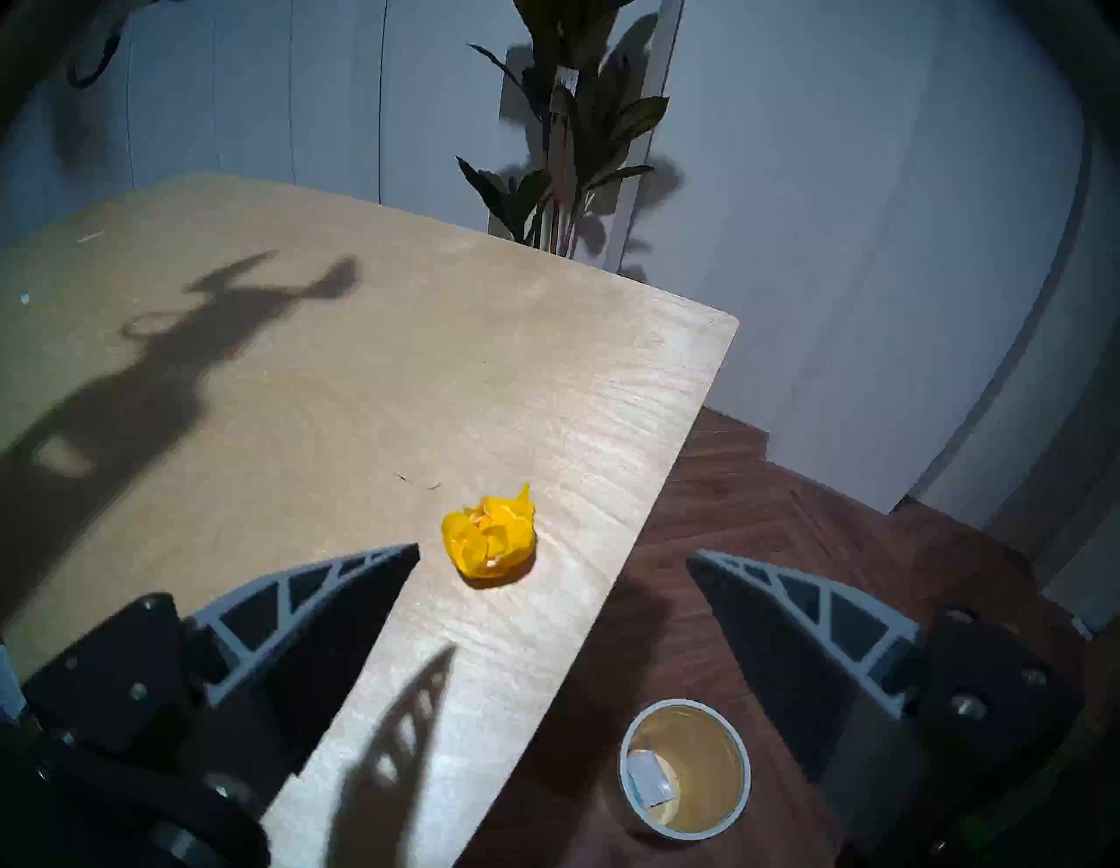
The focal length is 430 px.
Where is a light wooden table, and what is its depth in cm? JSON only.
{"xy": [363, 394], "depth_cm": 26.4}
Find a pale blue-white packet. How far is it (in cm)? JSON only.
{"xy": [650, 784], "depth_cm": 67.9}
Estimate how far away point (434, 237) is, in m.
0.528
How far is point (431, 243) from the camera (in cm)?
50.6
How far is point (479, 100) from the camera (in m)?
1.542
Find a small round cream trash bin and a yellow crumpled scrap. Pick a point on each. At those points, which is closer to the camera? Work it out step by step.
Small round cream trash bin: at (710, 745), depth ≈ 62.9 cm
Yellow crumpled scrap: at (491, 540), depth ≈ 17.0 cm
Depths: 17.0 < 62.9
Closer: yellow crumpled scrap
